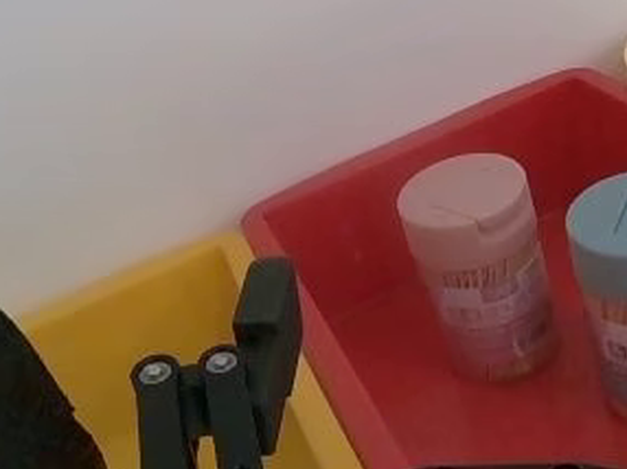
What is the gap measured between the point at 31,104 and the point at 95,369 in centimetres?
11.7

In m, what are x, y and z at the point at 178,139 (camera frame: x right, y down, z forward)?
(-0.055, -0.040, 0.371)

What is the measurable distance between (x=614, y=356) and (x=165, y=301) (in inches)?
7.61

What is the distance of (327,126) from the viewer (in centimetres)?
39.3

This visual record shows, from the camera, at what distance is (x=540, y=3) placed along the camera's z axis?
0.407m

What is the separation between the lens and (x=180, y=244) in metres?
0.398

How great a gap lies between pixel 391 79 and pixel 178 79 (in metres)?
0.096

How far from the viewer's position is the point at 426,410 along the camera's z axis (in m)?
0.366

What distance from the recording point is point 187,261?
0.387 m

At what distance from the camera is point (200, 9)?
353 mm

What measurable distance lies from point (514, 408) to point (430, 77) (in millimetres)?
157

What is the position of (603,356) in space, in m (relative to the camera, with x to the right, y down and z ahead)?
(0.109, 0.046, 0.314)

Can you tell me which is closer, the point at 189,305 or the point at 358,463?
the point at 358,463

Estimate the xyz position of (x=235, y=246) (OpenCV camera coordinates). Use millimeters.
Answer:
(-33, 5, 392)

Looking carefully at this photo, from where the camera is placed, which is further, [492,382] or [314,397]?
[492,382]

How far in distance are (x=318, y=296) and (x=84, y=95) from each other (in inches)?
5.66

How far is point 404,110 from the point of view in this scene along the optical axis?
1.336 feet

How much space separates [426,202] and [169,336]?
13.3 cm

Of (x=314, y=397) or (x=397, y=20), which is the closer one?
(x=314, y=397)

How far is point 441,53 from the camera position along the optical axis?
399mm

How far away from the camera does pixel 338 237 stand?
414 mm
